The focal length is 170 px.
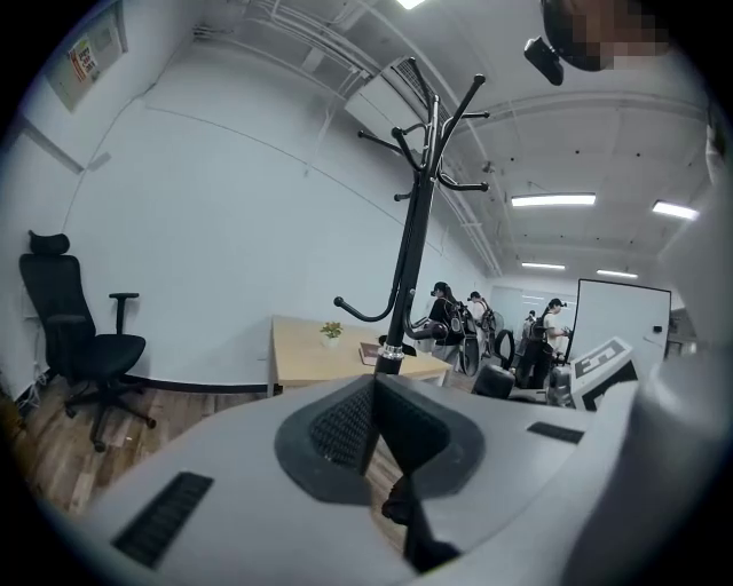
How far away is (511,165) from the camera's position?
1.90 m

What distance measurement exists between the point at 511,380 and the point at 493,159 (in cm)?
335.6

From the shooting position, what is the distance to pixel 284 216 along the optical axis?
1274 mm

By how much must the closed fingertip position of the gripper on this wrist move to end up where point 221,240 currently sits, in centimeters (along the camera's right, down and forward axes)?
(-106.6, -41.9, 88.9)

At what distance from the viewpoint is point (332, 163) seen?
4.750 feet

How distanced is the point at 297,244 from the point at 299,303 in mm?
517

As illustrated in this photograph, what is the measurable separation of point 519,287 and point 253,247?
631.0 centimetres

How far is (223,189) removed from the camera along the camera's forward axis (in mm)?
933

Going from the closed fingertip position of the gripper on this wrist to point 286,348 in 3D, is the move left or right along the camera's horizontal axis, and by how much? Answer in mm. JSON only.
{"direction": "left", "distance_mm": 389}

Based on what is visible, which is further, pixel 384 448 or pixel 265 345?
pixel 265 345

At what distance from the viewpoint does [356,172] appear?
1634 mm

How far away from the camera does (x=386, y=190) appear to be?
6.352ft

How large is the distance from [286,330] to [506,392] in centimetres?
111.9

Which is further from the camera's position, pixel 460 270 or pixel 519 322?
pixel 519 322

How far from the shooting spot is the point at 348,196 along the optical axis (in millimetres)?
1626

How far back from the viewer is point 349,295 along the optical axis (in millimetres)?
1794

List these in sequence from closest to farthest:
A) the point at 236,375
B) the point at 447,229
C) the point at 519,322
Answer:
the point at 236,375 → the point at 447,229 → the point at 519,322

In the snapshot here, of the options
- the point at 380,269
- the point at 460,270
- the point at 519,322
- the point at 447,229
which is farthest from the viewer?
the point at 519,322

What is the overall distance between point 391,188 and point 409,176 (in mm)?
478

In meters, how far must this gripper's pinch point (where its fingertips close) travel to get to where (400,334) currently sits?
0.22

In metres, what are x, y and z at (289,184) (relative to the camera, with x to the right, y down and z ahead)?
(-0.668, -0.900, 1.244)

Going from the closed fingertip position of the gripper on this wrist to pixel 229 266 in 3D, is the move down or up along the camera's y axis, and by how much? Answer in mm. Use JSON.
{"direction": "up", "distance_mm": 241}

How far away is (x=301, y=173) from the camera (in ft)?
4.24

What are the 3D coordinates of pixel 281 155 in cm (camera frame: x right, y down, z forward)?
(-73.8, -115.5, 114.2)

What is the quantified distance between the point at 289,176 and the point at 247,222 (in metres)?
0.53

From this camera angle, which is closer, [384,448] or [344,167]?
[384,448]

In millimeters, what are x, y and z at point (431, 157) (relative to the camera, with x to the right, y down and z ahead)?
(139, -299, 315)
